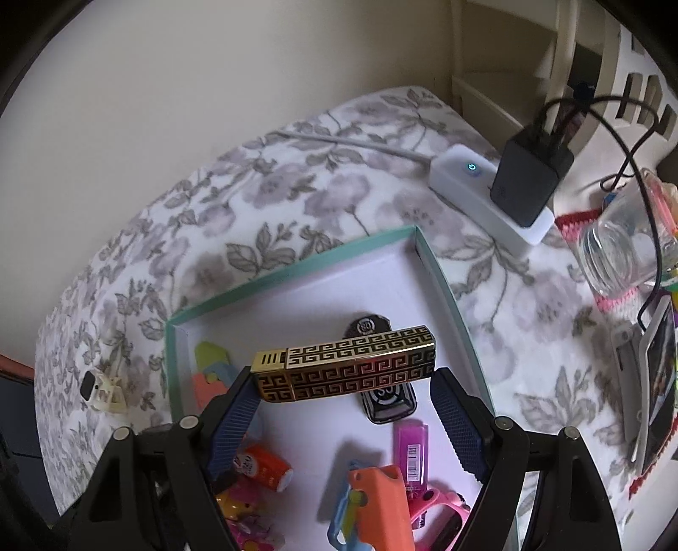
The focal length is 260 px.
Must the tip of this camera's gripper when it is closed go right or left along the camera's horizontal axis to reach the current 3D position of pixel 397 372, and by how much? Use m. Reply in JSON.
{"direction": "right", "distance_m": 0.022}

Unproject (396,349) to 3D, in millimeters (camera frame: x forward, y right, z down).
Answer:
(105, 22, 21)

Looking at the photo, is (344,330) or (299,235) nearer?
(344,330)

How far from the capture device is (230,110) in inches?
10.62

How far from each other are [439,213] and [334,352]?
0.543 feet

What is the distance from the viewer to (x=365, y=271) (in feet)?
0.66

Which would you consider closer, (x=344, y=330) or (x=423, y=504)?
(x=423, y=504)

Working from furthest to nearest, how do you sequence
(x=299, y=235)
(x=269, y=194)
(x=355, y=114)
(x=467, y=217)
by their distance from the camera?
(x=355, y=114), (x=269, y=194), (x=299, y=235), (x=467, y=217)

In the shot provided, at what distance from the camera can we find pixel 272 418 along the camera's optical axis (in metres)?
0.18

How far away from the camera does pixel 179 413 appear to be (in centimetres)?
17.3

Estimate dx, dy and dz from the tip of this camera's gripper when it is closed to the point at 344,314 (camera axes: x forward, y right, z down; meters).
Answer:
(0.065, -0.001, -0.025)

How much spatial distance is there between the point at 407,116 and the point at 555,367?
1.046ft

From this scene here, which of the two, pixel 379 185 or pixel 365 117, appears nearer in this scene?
pixel 379 185

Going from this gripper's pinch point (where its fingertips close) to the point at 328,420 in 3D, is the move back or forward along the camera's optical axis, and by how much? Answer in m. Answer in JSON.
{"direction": "forward", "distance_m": 0.041}

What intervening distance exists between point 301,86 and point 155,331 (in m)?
0.37

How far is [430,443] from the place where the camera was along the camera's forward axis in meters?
0.15

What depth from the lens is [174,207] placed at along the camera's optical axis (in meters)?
0.30

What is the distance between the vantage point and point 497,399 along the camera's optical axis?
0.496 feet

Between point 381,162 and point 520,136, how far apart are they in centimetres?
15.4

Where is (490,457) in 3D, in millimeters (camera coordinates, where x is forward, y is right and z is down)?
(57, 43, 46)

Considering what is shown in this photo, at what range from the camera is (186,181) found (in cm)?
31.5

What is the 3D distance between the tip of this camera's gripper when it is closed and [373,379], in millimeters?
25

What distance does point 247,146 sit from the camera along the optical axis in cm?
30.6

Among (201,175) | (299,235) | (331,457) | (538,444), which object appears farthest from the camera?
(201,175)

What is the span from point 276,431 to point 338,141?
30.2cm

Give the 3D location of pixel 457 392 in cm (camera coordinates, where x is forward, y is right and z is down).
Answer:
(8.4, 4.2, 3.4)

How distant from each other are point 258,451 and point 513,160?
261 millimetres
